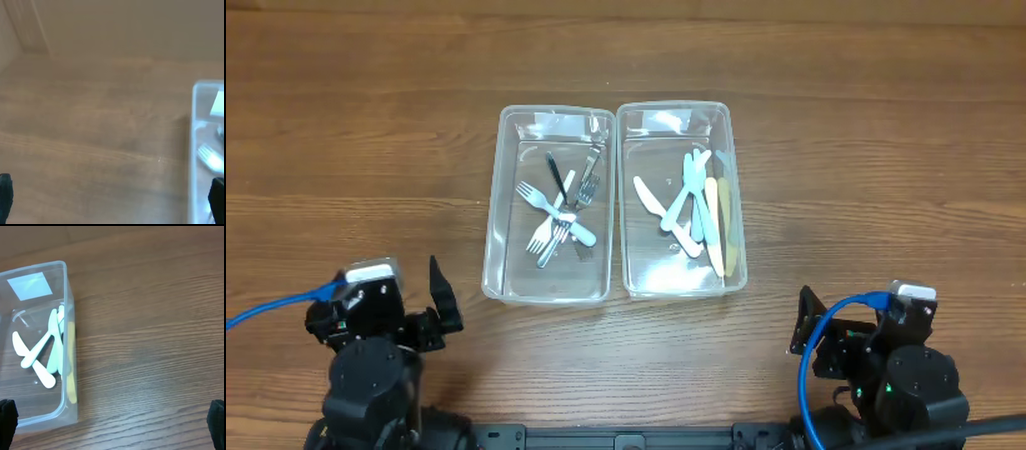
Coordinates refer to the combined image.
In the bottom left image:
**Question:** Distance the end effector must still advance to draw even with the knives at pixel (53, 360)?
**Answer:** 264 mm

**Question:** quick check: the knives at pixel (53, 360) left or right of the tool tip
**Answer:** Left

